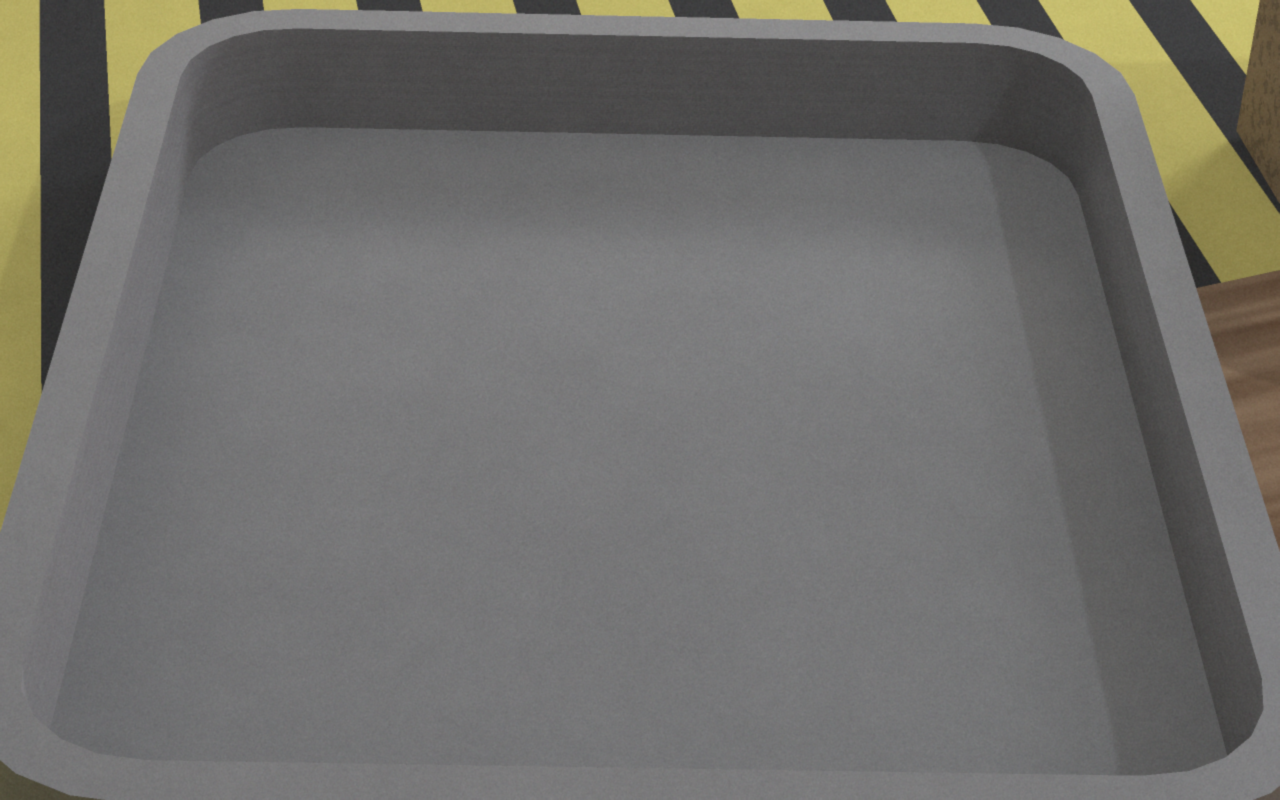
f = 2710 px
farther from camera: the point at (x=563, y=692) than the point at (x=815, y=385)? Yes or no?
=> No
Checking: how far is the point at (x=939, y=742) from my camera right now? Give it in meters. Leave out the unit.
=> 0.363
Which one is more in the foreground, the point at (x=761, y=477) or the point at (x=839, y=177)?
=> point at (x=761, y=477)
How far into the scene is the point at (x=1172, y=570), counting from the camera? Give it in meters. Leave out the unit.
=> 0.394
